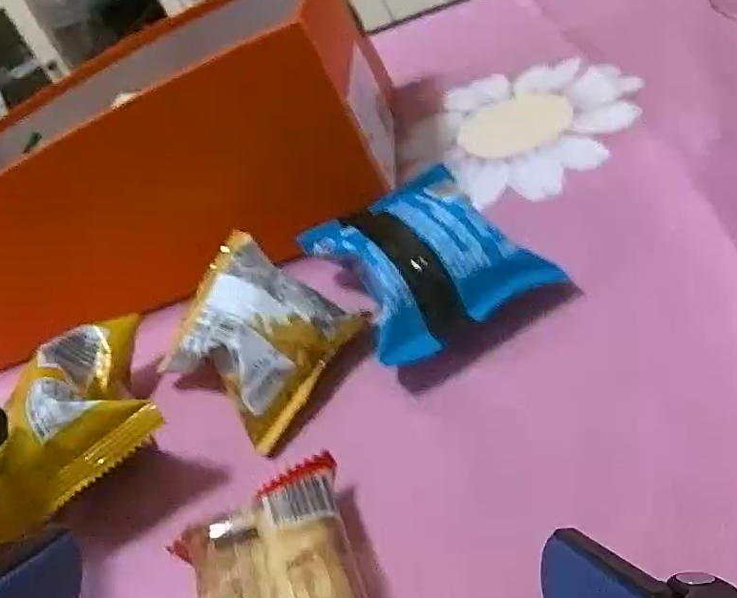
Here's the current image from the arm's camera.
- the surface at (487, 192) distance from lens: 31.1 centimeters
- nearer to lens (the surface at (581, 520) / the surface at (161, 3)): the surface at (581, 520)
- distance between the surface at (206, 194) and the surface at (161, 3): 147.7 centimeters
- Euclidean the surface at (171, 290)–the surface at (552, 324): 19.0 centimeters
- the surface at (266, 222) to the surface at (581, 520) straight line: 19.5 centimeters
